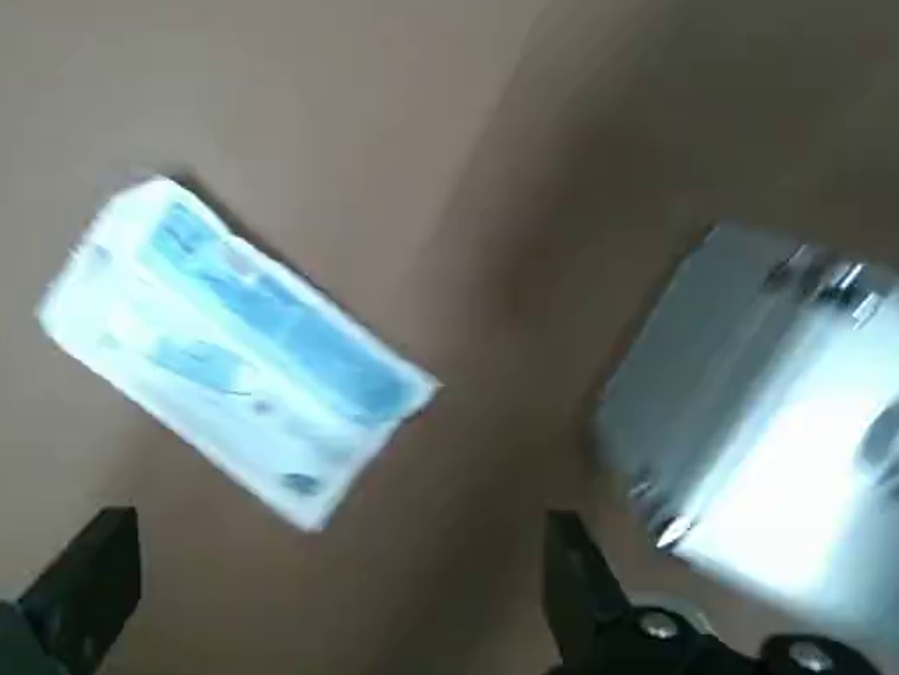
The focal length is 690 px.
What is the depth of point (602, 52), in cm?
42.4
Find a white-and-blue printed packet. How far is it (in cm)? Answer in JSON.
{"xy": [238, 349], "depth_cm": 46.4}
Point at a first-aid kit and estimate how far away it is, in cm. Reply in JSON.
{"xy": [777, 429], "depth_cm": 31.1}
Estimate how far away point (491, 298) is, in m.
0.462
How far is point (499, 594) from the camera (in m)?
0.510
